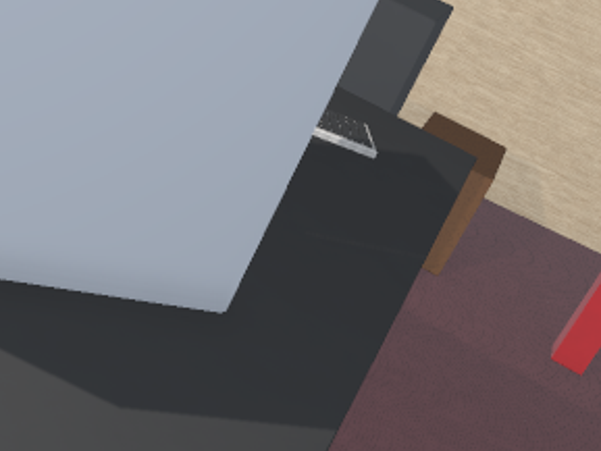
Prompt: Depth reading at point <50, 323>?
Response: ~1038 mm

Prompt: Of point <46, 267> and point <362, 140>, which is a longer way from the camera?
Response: point <362, 140>

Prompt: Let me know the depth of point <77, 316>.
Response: ~1069 mm

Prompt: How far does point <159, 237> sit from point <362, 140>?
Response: ~846 mm

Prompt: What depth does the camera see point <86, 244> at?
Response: ~1082 mm

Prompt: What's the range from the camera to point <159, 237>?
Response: ~1114 mm

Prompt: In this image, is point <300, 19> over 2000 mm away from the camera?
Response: no

